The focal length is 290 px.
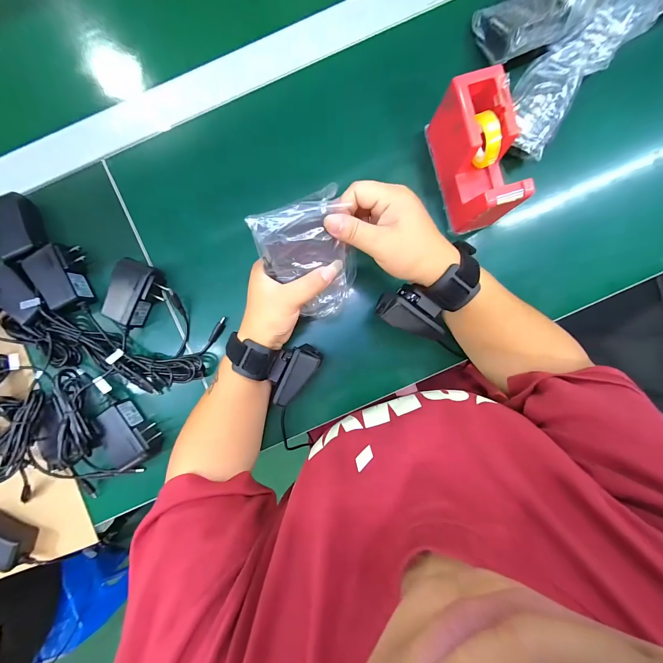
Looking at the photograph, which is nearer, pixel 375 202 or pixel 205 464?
pixel 375 202

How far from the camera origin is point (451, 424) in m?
0.24

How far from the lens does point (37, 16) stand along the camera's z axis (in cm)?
49.8

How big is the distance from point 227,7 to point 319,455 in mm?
902

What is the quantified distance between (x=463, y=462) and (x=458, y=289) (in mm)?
132

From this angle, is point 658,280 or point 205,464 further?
point 658,280

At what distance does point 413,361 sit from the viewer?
1.242 feet

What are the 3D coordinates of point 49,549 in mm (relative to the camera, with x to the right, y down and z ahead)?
(-341, 264, 346)

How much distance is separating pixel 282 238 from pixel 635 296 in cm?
65.7

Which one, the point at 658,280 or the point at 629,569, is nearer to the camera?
the point at 629,569

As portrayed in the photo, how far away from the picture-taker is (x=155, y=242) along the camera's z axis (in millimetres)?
343

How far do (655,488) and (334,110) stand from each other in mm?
431

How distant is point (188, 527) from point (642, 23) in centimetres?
68.1

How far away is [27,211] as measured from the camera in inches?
12.91

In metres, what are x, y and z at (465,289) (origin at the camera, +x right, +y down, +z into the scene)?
(0.111, -0.035, 0.237)

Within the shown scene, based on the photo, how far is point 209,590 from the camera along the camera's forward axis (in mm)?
177

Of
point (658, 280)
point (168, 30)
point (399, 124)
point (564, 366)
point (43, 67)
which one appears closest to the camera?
point (564, 366)

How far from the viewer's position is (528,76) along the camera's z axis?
315 mm

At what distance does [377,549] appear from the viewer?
6.77 inches

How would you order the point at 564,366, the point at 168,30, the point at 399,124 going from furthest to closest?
the point at 168,30
the point at 399,124
the point at 564,366

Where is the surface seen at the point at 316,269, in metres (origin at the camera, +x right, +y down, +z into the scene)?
(-0.014, -0.056, 0.258)

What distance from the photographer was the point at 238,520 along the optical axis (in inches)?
9.32

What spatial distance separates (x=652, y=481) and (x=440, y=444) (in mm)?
111
